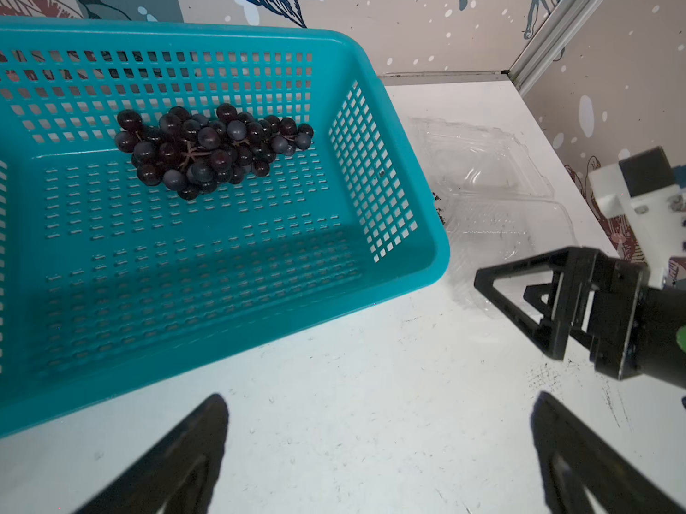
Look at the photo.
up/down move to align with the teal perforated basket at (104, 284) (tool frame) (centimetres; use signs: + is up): -6.8
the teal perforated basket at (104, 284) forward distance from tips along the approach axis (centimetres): 15.2
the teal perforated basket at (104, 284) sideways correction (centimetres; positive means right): -23.0
